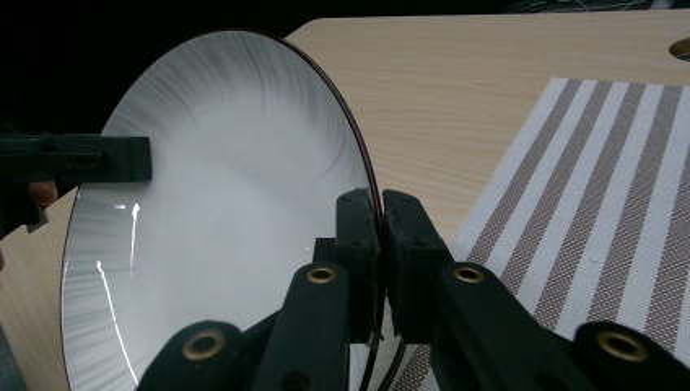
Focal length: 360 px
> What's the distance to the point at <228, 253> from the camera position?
16.0 centimetres
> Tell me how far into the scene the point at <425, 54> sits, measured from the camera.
43.6 centimetres
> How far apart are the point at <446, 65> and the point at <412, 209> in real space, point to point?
35.9 centimetres
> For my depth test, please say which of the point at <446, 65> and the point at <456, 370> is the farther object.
the point at <446, 65>
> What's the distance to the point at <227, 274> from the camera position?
15.9 centimetres
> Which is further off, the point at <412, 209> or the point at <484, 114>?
the point at <484, 114>
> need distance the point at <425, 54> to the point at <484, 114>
15.4 centimetres
